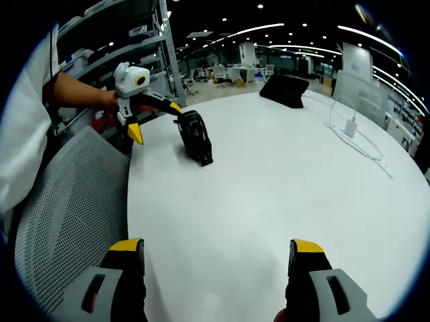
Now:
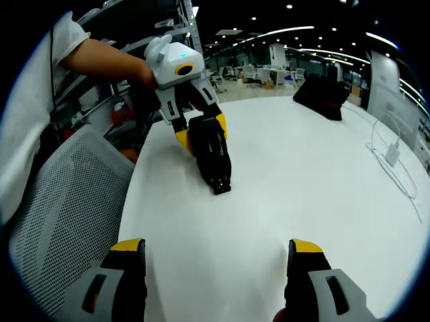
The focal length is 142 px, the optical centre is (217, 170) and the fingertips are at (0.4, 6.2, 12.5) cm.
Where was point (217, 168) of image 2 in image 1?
[202, 148]
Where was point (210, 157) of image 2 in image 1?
[197, 140]
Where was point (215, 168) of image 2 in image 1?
[201, 148]
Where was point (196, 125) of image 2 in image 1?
[183, 119]
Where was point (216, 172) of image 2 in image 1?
[202, 151]
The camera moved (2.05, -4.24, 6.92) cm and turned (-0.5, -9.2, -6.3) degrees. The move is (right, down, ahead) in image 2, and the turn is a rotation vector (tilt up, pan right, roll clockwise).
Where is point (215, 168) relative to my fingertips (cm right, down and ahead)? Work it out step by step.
Match in image 1: (201, 148)
Lens distortion: small
Without the rotation = (201, 148) rotated by (0.5, 9.2, 6.3) degrees = (226, 146)
Shift in y = 146 - 168 = -22 px
Pixels from centre = 146 - 170 = -24 px
Depth = (focal length × move down - pixels from centre × move ahead) / shift = (142 × (-4.24) - (-24) × 6.92) / (-22) = (-602.08 - (-166.08)) / (-22) = -436 / (-22) = 19.8 cm
Right of the camera = (x - centre x) × depth / focal length = (215 - 217) × 19.8 / 142 = -0.3 cm
Down from the camera = (y - centre y) × depth / focal length = (168 - 170) × 19.8 / 142 = -0.3 cm
From the fingertips = (right, down, depth) - fingertips = (-0.3, -0.3, 19.8) - (0.4, 6.2, 12.5) = (-0.7, -6.5, 7.3) cm
If I closed now, would that point be between the fingertips? no
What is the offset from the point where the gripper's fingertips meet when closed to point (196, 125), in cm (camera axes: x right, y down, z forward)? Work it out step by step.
Match in image 1: (183, 119)
Lens distortion: small
Without the rotation = (183, 119) rotated by (0.5, 9.2, 6.3) degrees = (212, 117)
Shift in x = 212 - 196 = 16 px
Pixels from centre = 212 - 217 = -5 px
Depth = (focal length × move right - pixels from centre × move ahead) / shift = (142 × 2.05 - (-5) × 6.92) / 16 = (291.1 - (-34.6)) / 16 = 325.7 / 16 = 20.4 cm
Right of the camera ≈ -3.1 cm
Down from the camera ≈ -6.7 cm
From the fingertips = (right, down, depth) - fingertips = (-3.1, -6.7, 20.4) - (0.4, 6.2, 12.5) = (-3.5, -12.9, 7.9) cm
If I closed now, would that point be between the fingertips? no
